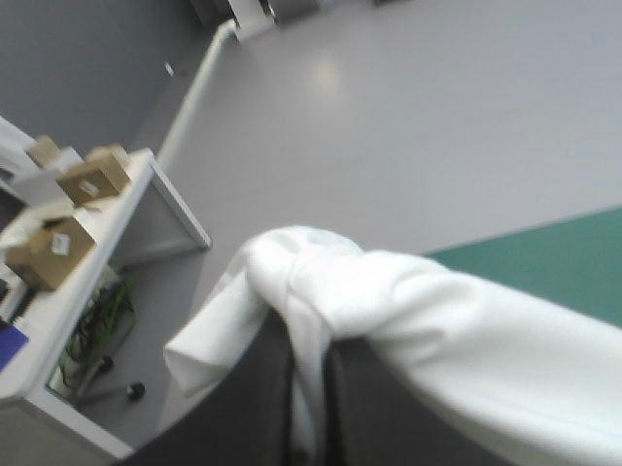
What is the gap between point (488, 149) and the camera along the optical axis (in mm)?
2104

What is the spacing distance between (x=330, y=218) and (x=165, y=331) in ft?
2.89

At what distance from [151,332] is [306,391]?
2.23 metres

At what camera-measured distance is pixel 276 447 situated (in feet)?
0.20

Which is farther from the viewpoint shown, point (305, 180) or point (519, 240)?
point (305, 180)

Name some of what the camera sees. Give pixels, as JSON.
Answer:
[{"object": "T-shirt", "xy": [408, 301]}]

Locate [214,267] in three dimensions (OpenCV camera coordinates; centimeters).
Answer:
(-44.4, 28.0, 230.2)

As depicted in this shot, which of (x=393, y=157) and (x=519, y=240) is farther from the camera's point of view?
(x=393, y=157)

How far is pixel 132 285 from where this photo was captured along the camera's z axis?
7.945 ft

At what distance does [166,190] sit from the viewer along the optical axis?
2.33 m

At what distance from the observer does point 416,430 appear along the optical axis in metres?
0.07

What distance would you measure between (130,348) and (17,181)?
0.86 meters

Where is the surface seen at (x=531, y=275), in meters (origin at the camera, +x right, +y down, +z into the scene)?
(0.310, 0.092, 0.670)

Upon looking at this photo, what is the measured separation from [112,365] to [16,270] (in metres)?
0.79

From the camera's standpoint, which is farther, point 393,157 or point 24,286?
point 393,157

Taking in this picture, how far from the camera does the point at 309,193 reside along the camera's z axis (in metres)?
2.42

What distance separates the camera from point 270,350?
9.1 centimetres

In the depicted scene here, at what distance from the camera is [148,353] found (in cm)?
206.3
